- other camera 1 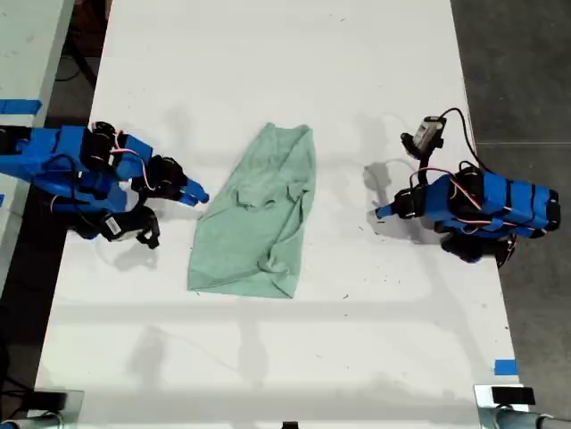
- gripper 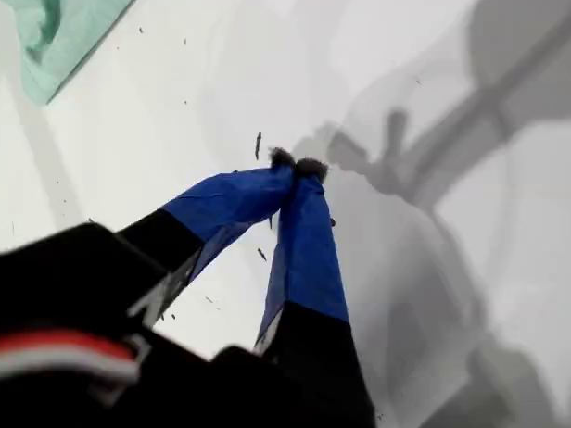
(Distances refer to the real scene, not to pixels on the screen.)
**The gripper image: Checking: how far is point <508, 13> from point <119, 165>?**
202mm

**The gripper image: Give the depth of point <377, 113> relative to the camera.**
157mm

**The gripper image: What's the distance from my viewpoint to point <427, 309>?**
161mm

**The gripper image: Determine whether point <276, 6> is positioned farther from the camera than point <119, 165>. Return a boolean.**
false

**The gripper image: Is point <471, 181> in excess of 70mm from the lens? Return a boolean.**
true

